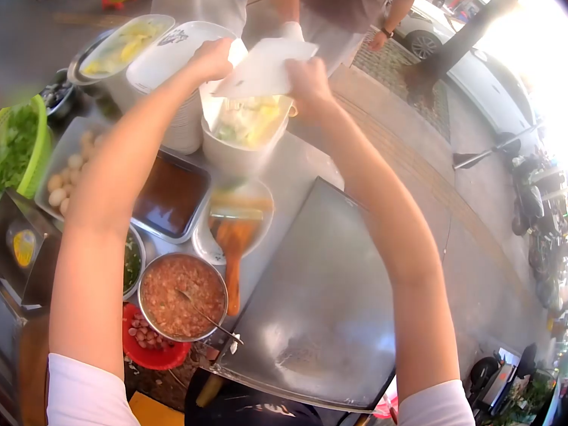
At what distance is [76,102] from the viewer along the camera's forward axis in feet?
1.496

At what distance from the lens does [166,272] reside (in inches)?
15.68

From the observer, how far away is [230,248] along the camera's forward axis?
495mm

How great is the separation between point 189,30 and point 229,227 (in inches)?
18.01

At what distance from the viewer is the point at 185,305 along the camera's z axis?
40.0 cm

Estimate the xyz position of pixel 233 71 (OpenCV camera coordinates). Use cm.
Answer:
(-7.7, -22.6, 31.8)

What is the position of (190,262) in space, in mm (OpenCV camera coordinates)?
(-179, 96, 415)

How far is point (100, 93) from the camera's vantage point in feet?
1.545

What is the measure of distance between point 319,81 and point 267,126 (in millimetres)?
180

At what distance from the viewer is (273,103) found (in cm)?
43.3

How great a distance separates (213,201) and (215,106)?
0.212 m

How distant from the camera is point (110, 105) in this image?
517mm

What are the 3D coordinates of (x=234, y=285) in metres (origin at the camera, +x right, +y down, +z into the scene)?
(-0.105, 0.156, 0.476)

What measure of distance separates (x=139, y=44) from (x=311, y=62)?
0.367m

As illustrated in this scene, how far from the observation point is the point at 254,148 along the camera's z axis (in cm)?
41.0

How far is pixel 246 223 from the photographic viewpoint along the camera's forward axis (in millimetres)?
523
